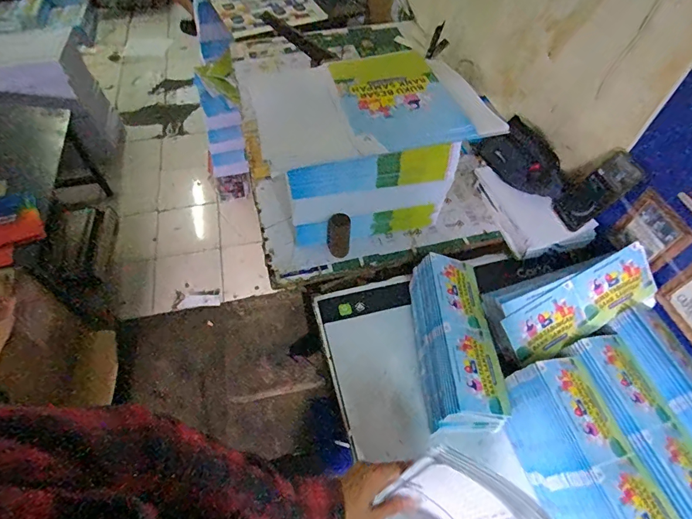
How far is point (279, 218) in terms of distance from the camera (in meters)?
0.941

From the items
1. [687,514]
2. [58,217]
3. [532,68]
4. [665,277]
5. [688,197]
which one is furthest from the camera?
[58,217]

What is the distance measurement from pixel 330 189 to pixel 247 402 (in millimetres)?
1067

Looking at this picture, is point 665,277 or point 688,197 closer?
point 688,197

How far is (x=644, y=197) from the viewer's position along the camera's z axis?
75.6 centimetres

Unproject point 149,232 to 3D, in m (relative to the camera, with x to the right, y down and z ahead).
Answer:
(-0.993, -0.134, 2.013)

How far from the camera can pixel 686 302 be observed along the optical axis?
716 millimetres

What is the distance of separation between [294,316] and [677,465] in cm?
144.0

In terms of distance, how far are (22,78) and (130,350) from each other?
1556 millimetres

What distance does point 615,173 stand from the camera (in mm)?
802

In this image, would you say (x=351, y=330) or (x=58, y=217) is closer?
(x=351, y=330)

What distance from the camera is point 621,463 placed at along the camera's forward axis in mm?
574

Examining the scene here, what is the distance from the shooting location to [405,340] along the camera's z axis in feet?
2.610

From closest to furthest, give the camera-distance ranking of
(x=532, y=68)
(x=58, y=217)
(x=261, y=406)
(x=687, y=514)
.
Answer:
(x=687, y=514), (x=532, y=68), (x=261, y=406), (x=58, y=217)

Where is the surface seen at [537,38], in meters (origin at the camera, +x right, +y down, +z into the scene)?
(0.481, -0.554, 1.004)

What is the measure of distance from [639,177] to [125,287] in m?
1.891

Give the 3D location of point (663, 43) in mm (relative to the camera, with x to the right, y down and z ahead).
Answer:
(545, -371, 686)

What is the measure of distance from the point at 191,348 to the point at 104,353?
372mm

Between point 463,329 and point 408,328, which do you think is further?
point 408,328

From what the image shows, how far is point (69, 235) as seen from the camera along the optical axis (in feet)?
6.272

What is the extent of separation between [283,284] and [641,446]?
0.666 m

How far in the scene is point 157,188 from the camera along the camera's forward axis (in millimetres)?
2240

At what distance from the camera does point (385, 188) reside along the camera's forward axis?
791 mm
